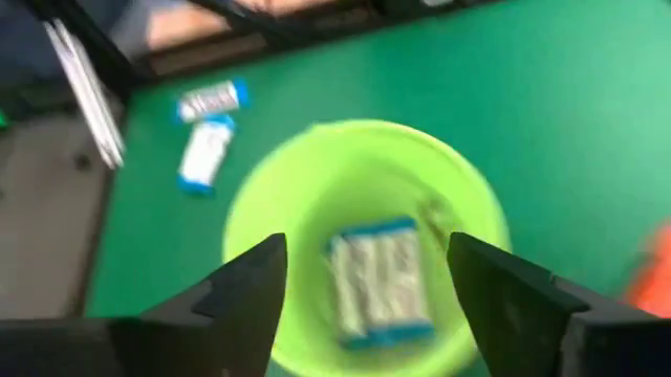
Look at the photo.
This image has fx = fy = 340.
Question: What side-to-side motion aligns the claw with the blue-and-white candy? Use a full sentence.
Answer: To line the gripper up with the blue-and-white candy, it needs to move 1.8 cm right.

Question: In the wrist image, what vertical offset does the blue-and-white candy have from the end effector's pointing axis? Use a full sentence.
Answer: Looking through the wrist camera, the vertical separation between the gripper's forward line and the blue-and-white candy is 10.0 cm down.

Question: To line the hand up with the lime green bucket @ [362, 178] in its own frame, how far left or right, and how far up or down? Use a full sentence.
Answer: To line the gripper up with the lime green bucket @ [362, 178] in its own frame, it should move 0.4 cm right and 2.5 cm down.

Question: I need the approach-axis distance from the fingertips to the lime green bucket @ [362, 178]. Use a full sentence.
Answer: Depth-wise, along the approach, the lime green bucket lies in front of the fingers by 14.5 cm.

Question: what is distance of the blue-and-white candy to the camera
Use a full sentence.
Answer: Seen from the camera, the blue-and-white candy lies at a depth of 25.8 cm.

